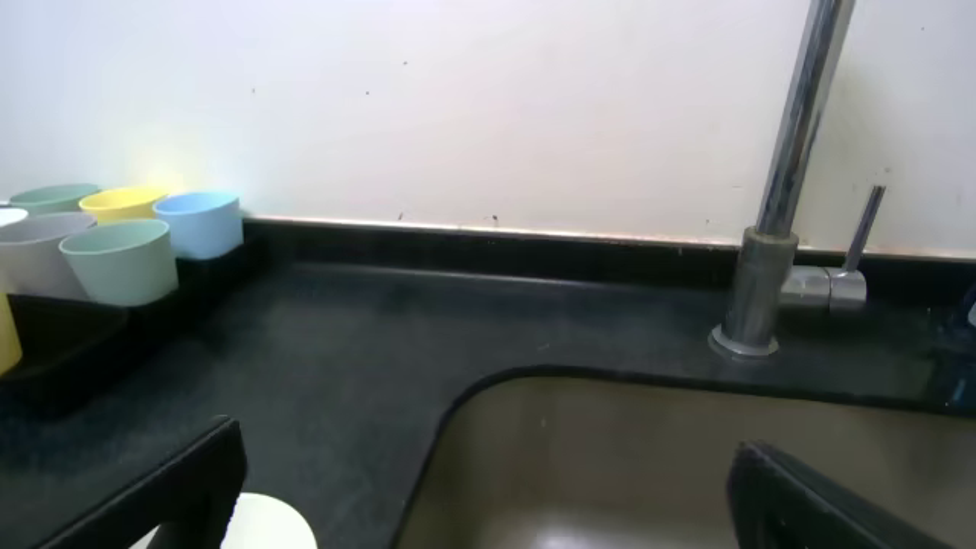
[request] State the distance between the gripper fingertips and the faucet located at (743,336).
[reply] about 0.335 m
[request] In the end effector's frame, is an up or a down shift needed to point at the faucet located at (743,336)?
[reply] down
